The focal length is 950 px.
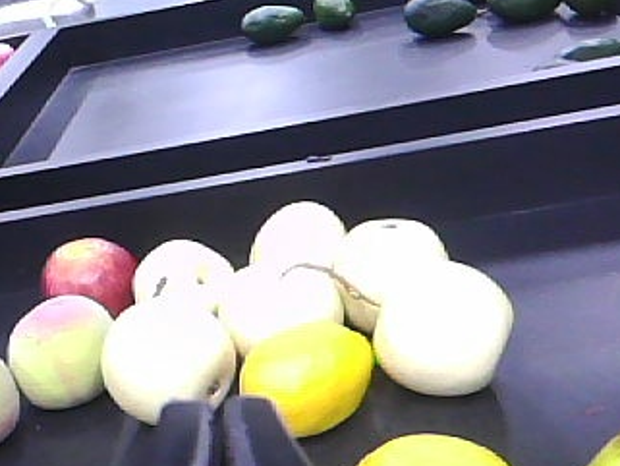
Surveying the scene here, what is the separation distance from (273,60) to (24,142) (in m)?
0.388

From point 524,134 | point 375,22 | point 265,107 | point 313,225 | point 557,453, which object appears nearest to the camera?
point 557,453

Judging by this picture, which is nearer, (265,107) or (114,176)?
(114,176)

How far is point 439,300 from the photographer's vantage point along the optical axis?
0.574m

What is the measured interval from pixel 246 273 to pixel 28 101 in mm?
760

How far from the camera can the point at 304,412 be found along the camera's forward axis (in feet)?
1.836

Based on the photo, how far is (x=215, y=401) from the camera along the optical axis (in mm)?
603

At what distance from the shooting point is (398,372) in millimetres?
585

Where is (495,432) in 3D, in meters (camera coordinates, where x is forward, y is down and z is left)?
(0.561, 0.114, -0.104)

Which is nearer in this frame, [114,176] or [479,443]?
[479,443]

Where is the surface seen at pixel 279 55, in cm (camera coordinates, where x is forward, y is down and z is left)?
(142.2, -26.4, 4.7)

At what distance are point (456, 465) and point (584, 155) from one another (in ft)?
1.375

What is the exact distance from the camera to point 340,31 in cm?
149.6

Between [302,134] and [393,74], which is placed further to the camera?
[393,74]

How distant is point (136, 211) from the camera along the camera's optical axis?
81.0 cm

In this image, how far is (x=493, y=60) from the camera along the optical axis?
1.211m

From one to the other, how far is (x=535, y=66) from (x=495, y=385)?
0.638 meters

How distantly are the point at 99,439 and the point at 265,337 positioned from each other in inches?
5.07

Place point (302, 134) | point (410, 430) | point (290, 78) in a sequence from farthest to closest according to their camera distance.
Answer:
point (290, 78)
point (302, 134)
point (410, 430)

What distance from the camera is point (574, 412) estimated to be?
0.567 m

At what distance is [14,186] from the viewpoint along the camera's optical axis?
0.901m

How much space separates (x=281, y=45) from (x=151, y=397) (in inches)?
38.32

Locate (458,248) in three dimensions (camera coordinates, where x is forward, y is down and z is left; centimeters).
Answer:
(78.1, 1.3, -11.7)
